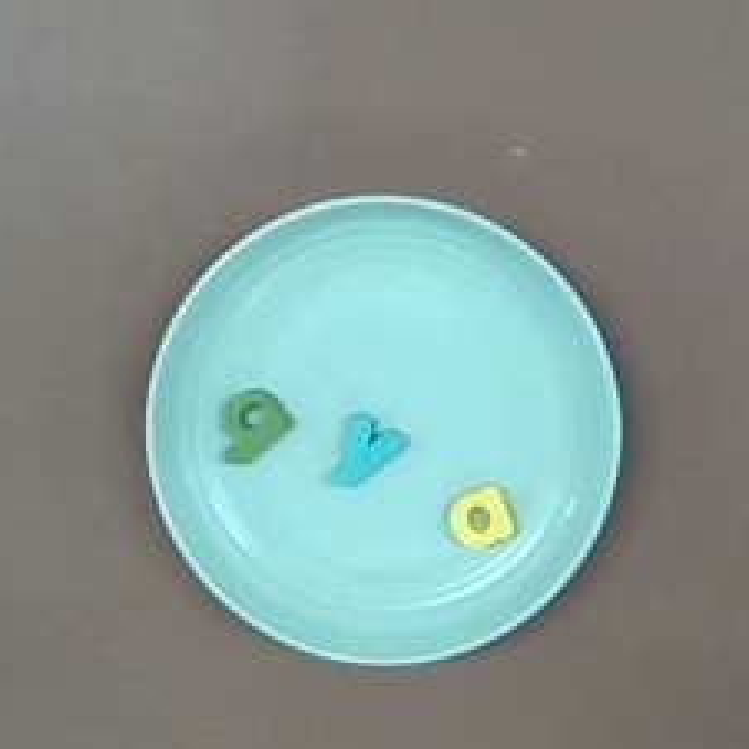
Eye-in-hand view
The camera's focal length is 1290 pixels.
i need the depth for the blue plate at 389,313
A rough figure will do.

around 546 mm

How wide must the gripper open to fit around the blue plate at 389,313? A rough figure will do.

around 197 mm

